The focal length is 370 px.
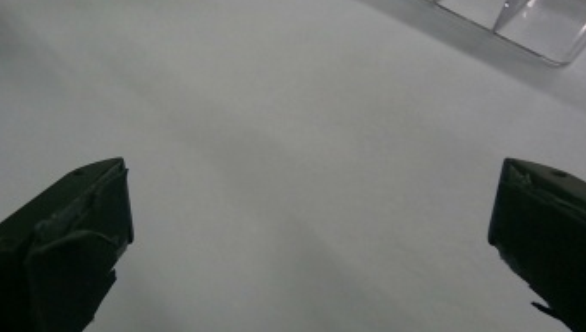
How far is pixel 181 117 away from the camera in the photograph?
22.6 cm

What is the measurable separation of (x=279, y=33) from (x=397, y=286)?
0.172 m

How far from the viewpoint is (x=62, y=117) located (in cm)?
23.5

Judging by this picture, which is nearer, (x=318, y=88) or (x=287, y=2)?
(x=318, y=88)

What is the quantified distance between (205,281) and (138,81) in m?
0.141

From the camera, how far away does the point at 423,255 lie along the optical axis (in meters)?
0.178

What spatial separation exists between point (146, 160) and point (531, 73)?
22.6 cm

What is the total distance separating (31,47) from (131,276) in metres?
0.202

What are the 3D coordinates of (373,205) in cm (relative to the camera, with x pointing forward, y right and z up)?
(19.1, 4.0, -2.0)

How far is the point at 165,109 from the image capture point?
0.230m

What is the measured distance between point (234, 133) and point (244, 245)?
0.218ft

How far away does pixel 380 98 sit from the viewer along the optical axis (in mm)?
218

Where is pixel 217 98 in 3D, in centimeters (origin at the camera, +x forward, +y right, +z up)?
(22.9, -4.7, 4.2)

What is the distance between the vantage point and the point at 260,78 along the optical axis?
23.3 centimetres

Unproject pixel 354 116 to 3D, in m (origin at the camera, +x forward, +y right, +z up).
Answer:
(0.215, 0.035, 0.029)

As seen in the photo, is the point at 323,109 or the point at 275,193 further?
the point at 323,109

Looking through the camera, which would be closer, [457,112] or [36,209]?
[36,209]

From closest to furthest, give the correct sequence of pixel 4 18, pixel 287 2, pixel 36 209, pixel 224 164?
pixel 36 209 → pixel 224 164 → pixel 287 2 → pixel 4 18

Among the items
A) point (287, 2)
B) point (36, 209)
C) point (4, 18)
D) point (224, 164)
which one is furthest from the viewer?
point (4, 18)

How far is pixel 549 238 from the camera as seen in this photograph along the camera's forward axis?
0.075 meters

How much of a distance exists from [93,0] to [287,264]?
0.846 ft

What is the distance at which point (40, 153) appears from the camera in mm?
224

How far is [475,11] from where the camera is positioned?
23.3 cm
